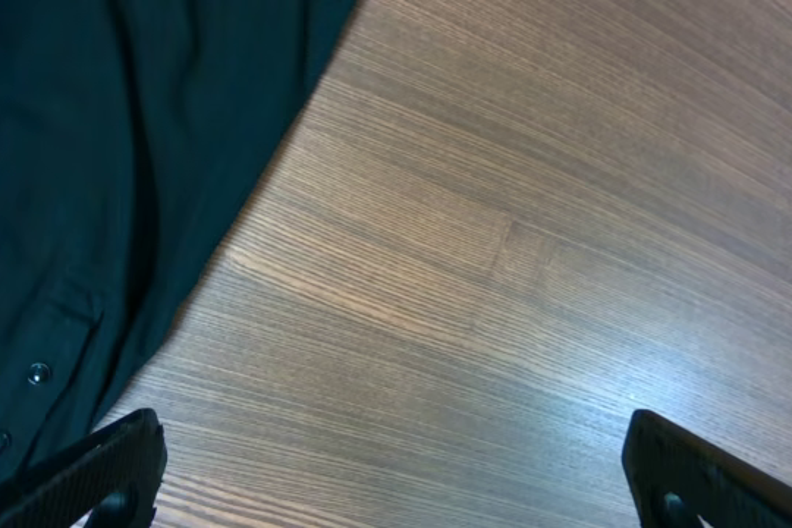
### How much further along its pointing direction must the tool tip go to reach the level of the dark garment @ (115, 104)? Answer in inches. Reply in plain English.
Along where the gripper points, the separation between its tips and the dark garment is 7.7 inches.

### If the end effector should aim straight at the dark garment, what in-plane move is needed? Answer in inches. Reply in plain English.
For a straight-on approach to the dark garment, shift the end effector 6.0 inches to the left and 1.5 inches up.

